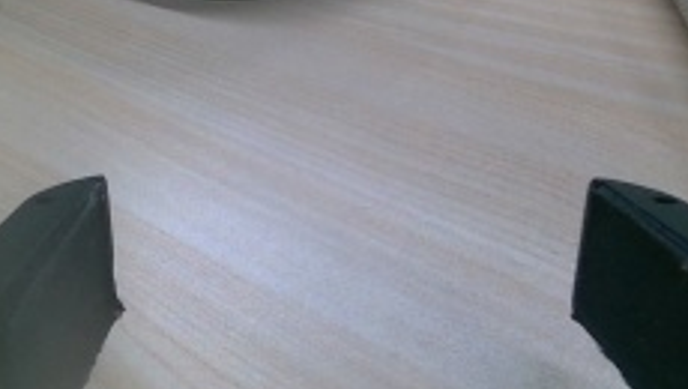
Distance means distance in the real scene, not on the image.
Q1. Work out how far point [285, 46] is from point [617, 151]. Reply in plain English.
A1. About 0.095 meters.

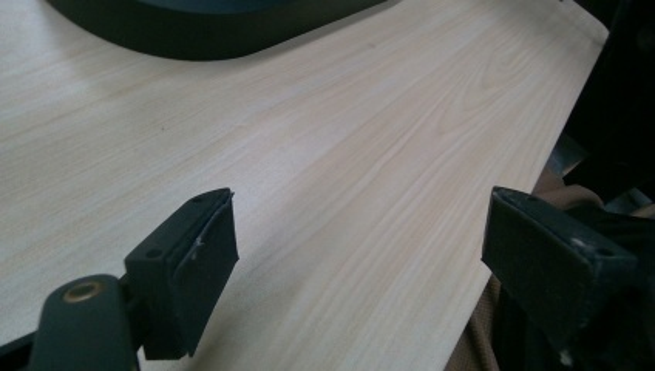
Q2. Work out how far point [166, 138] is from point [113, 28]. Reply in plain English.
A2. About 0.061 meters.

